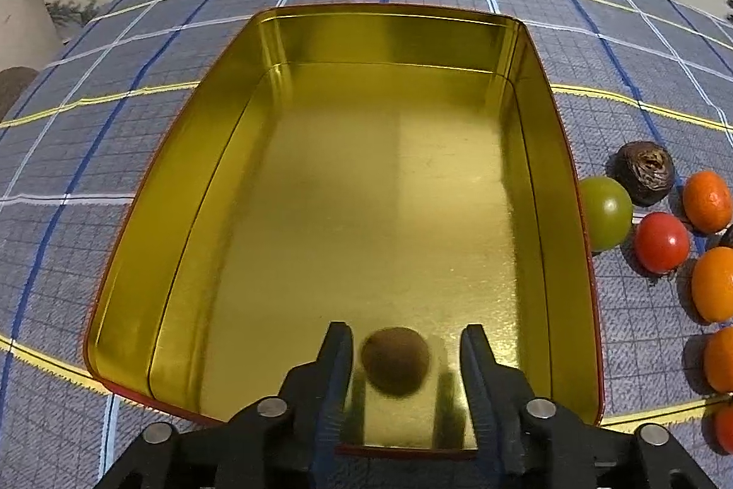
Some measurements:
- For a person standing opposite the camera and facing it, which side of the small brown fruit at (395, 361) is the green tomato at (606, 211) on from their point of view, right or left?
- Left.
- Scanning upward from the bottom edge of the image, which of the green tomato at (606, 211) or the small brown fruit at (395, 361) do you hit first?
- The small brown fruit.
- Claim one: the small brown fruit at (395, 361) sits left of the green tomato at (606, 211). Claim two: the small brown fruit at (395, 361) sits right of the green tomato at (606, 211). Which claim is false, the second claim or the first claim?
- The second claim.
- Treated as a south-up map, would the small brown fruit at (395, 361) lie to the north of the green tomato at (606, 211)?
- Yes.
